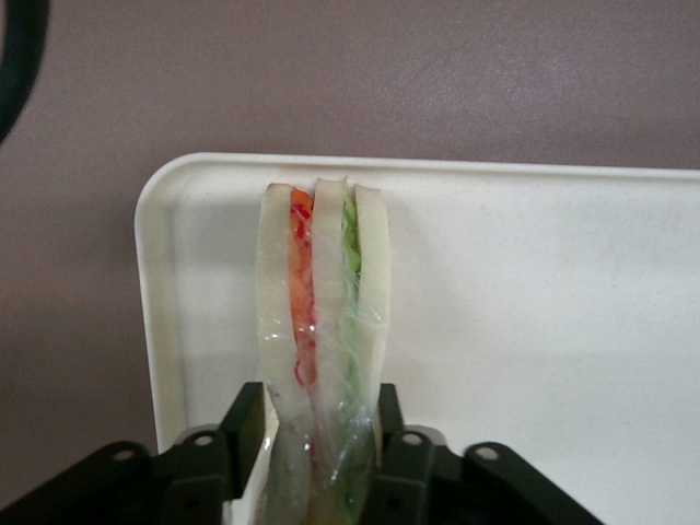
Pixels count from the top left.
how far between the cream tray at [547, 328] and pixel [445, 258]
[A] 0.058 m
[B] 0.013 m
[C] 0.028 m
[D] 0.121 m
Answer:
A
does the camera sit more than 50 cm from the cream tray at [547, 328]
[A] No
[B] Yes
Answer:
A
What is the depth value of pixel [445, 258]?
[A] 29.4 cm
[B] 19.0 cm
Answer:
B
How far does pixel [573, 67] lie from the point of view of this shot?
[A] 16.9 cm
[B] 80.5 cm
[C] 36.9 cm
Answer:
A
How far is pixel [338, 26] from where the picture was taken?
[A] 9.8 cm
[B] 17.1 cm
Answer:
B
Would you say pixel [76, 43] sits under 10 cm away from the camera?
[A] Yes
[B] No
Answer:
B
